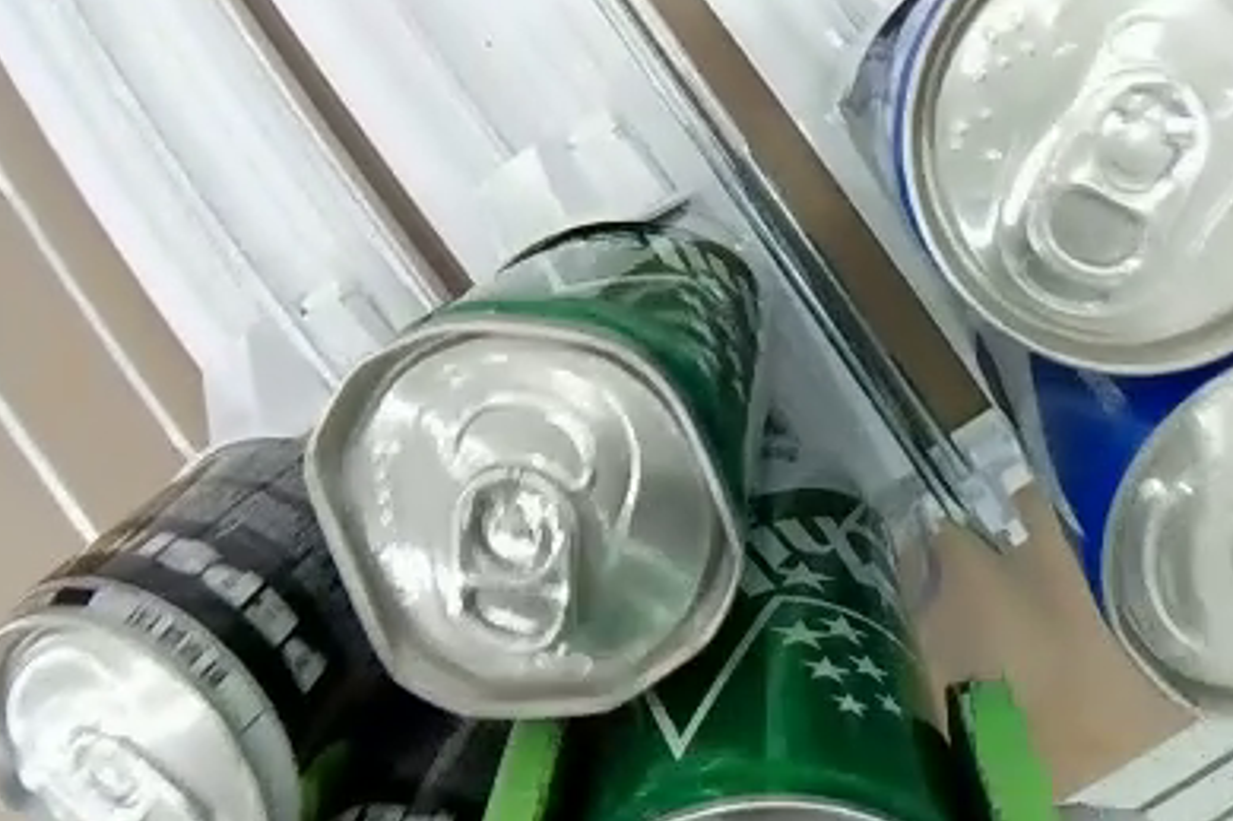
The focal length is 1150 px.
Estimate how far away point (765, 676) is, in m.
0.135
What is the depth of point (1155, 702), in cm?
30.0
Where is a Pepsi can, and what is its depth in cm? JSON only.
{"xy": [1104, 115], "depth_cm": 11.5}
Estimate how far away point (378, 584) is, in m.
0.133
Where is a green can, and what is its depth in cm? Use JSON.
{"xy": [527, 473], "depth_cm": 12.6}
